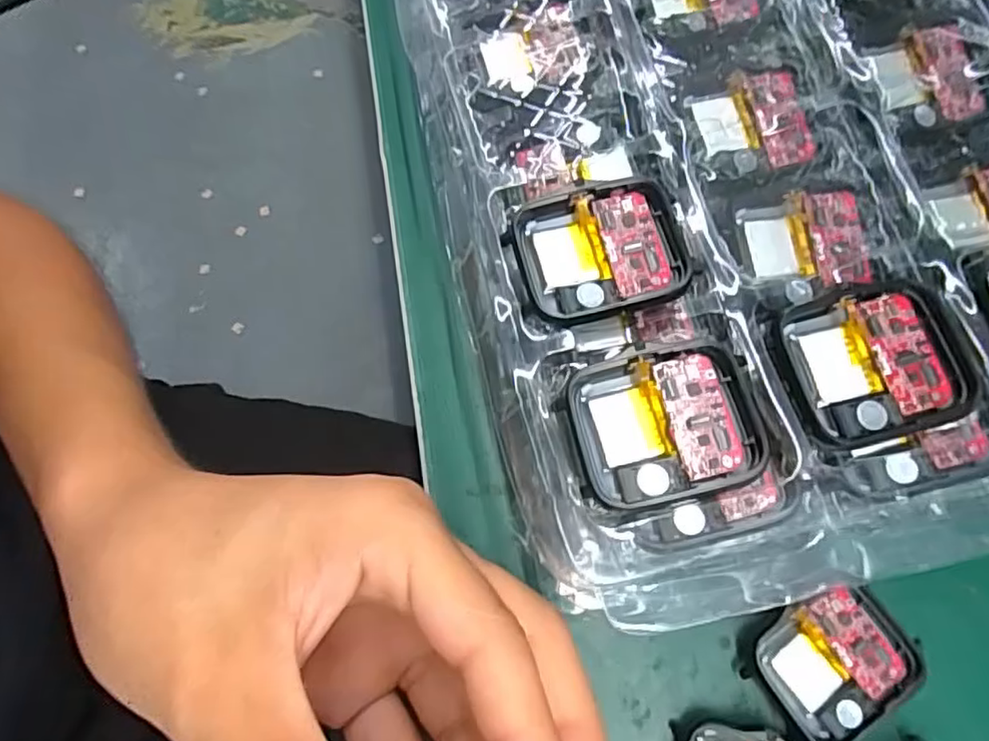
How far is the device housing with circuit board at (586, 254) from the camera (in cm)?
17.3
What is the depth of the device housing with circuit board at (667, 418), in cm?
15.7
